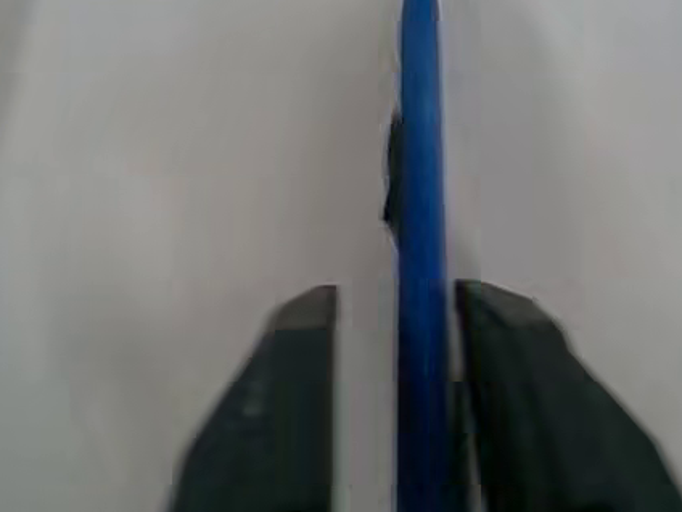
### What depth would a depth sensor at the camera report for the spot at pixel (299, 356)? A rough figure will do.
About 8 centimeters

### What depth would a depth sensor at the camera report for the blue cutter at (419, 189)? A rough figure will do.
About 9 centimeters

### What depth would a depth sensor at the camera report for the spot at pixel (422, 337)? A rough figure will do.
About 9 centimeters

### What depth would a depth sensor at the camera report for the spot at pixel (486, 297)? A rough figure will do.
About 9 centimeters

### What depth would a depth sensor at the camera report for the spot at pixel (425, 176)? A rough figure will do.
About 10 centimeters

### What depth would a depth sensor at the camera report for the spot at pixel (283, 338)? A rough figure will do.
About 8 centimeters

